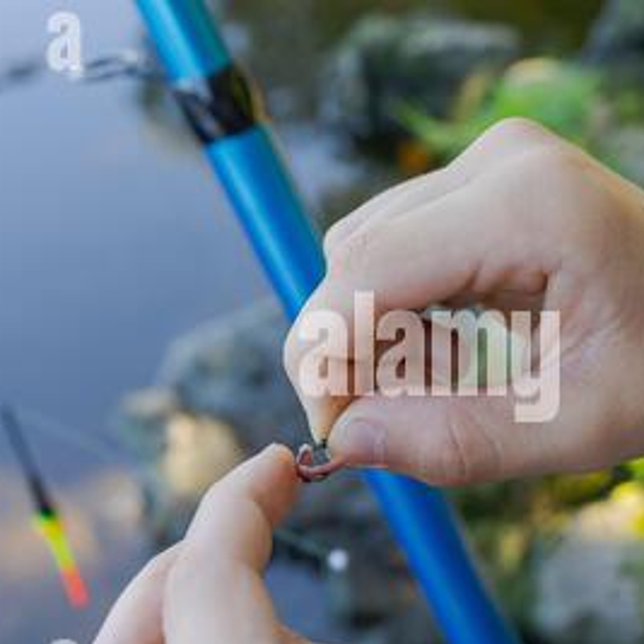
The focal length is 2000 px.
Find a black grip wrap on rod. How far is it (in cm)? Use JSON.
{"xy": [220, 104], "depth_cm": 53.0}
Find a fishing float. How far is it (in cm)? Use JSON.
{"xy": [44, 512], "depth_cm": 61.8}
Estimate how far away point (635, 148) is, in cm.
89.9
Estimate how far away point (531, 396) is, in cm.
45.0
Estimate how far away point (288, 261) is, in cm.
53.1
